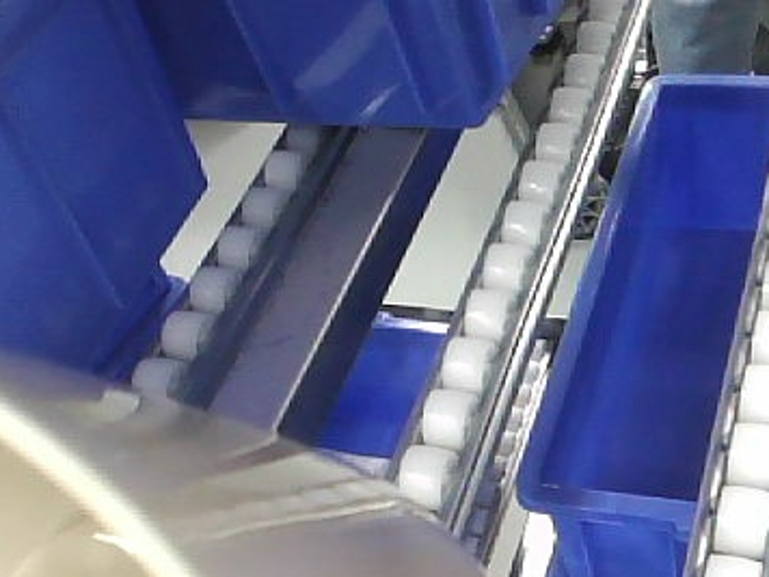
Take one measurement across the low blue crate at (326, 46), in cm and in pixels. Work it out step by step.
Physical size ≈ 20.8 cm
Edge pixels: (158, 46), (530, 46)
Size in the image = 530 - 158 = 372 px
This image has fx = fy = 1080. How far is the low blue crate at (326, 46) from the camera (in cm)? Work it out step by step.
Distance from the camera = focal length × physical size / size in the image = 1080 × 20.8 / 372 = 60.4 cm
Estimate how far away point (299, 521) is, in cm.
9.3
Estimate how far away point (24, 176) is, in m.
0.509
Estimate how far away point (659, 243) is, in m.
1.000
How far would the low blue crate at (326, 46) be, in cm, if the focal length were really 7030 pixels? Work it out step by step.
Distance from the camera = focal length × physical size / size in the image = 7030 × 20.8 / 372 = 393.1 cm
